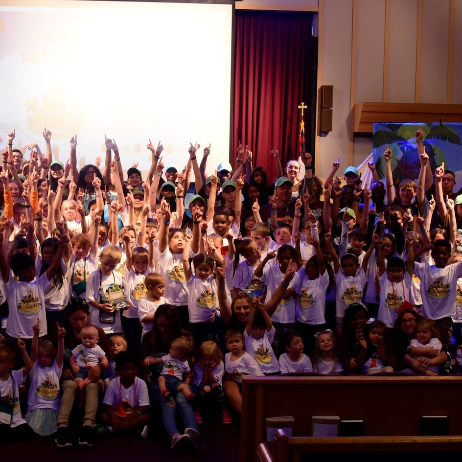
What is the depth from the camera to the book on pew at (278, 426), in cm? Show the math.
Edge pixels: (265, 424), (293, 424)
Real span across the line of sight ≈ 14.5 cm
Span in the image = 293 − 265 = 28 px
Focal length ≈ 670 px
Distance = focal length × real span / span in the image = 670 × 14.5 / 28 = 347.0 cm
